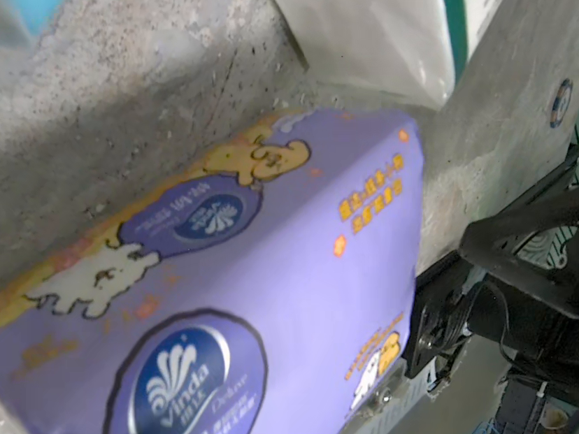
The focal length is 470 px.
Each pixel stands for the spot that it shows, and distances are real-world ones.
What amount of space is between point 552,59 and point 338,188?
397 millimetres

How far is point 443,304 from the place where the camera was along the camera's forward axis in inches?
14.63

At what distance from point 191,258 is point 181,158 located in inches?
2.14

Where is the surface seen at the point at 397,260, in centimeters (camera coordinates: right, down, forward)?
(3.4, 1.4, 15.9)

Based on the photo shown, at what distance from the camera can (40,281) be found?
0.371ft

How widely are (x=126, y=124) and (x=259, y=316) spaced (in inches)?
2.70

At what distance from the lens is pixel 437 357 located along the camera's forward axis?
0.435 m

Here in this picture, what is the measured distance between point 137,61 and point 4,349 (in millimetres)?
84

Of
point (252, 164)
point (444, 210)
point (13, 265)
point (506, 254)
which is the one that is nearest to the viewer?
point (13, 265)

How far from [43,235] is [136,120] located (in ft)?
0.138

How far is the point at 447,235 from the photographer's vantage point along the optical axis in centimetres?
37.4

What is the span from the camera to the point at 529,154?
1.595ft

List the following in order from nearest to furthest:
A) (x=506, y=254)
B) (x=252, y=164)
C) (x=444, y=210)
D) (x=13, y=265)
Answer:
(x=13, y=265) < (x=252, y=164) < (x=506, y=254) < (x=444, y=210)

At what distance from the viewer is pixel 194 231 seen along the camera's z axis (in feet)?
0.396

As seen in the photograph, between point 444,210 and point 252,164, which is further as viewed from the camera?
point 444,210

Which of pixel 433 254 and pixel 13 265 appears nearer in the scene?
pixel 13 265

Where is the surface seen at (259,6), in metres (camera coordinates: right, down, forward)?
(-0.012, -0.065, 0.172)

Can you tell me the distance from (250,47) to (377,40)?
0.138 feet

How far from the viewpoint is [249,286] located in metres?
0.109

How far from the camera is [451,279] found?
37.3cm

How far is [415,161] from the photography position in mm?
157

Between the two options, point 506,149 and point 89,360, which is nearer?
point 89,360

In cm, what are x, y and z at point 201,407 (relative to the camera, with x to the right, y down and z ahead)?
(-2.0, 4.0, 9.9)
